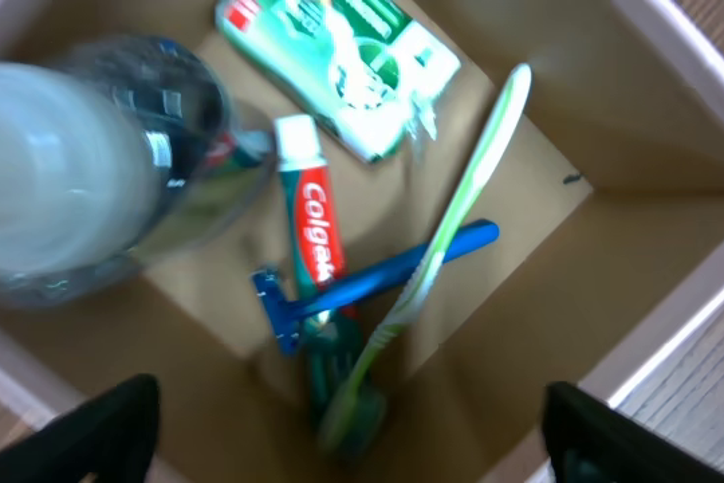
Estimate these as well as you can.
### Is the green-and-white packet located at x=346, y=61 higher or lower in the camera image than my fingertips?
In the camera image, the green-and-white packet located at x=346, y=61 appears higher than the fingertips.

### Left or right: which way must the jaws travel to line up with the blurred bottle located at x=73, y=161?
Left!

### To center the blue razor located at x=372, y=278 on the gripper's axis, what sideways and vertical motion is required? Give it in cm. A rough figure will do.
Move 1 centimetre to the right and 3 centimetres down.

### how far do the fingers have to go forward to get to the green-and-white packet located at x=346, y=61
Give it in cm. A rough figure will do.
12 centimetres from the fingertips.

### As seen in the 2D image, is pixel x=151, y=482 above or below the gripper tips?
In the 2D image, pixel x=151, y=482 is below the gripper tips.

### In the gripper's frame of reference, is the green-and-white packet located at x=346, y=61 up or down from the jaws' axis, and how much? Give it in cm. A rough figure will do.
Move 6 centimetres up.

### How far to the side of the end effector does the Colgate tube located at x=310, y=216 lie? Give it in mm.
From here, 18 millimetres to the left.

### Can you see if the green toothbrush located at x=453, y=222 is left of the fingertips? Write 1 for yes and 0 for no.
0

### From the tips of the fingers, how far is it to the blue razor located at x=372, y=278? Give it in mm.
Approximately 99 millimetres.

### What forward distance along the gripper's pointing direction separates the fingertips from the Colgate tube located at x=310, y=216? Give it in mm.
Something like 104 millimetres.

